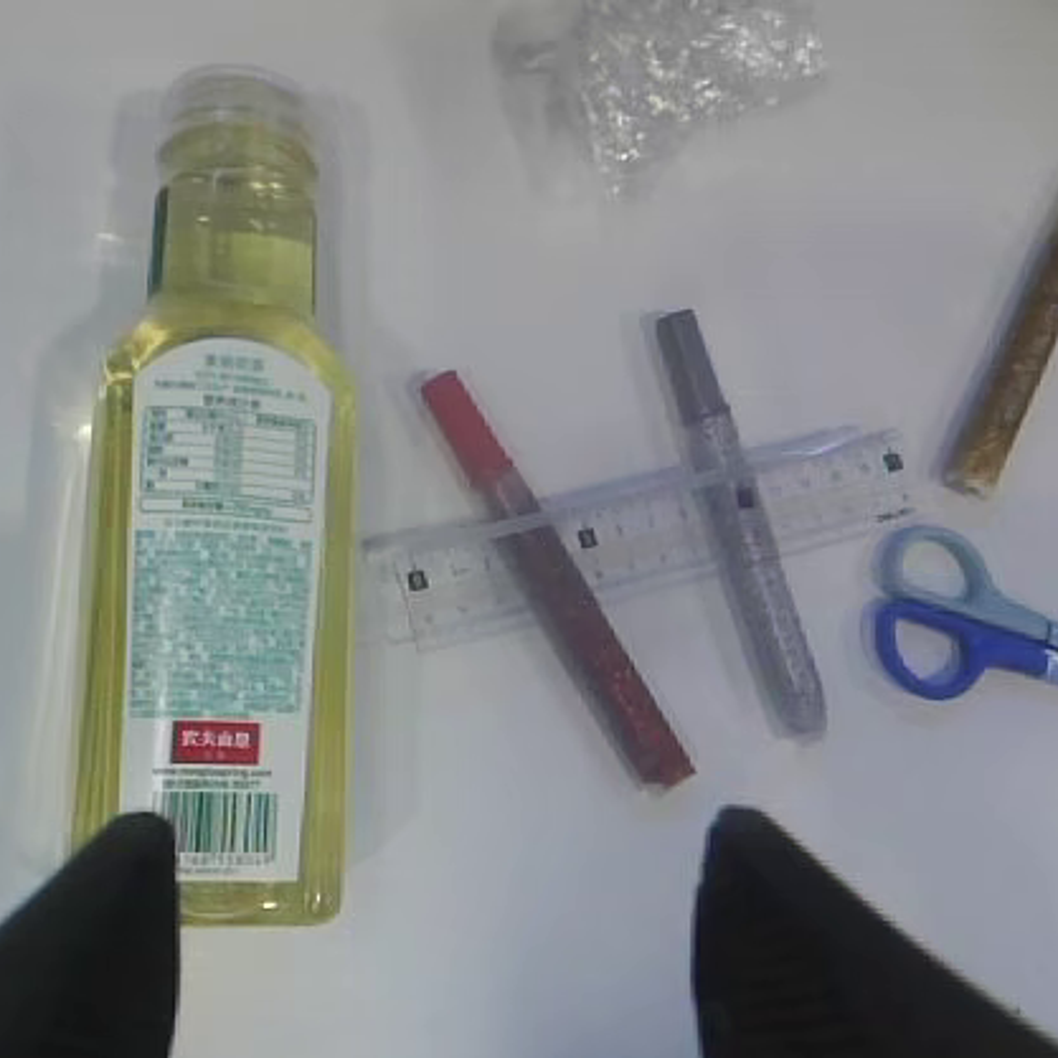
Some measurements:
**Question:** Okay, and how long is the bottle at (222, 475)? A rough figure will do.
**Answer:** ~202 millimetres

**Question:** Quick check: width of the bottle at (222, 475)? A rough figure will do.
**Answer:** ~58 millimetres

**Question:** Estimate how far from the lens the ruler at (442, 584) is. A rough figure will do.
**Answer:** ~333 millimetres

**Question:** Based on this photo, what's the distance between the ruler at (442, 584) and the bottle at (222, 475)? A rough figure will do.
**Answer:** ~81 millimetres

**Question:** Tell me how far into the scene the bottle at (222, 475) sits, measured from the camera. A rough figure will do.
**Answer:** ~273 millimetres

